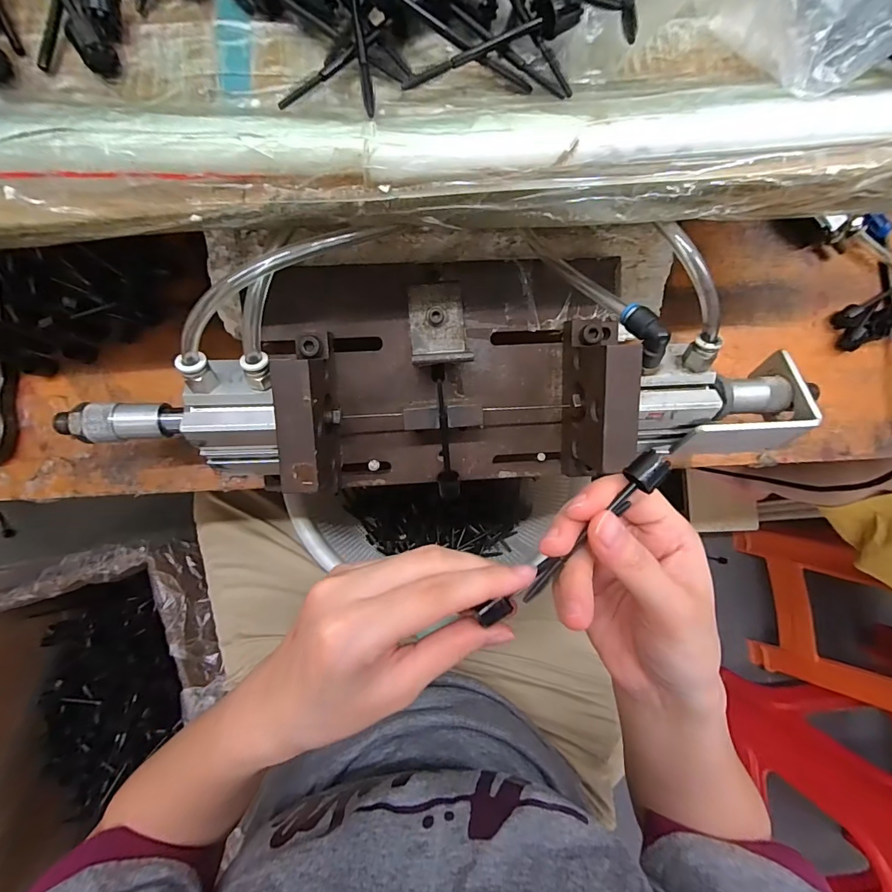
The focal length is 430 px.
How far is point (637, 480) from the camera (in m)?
0.189
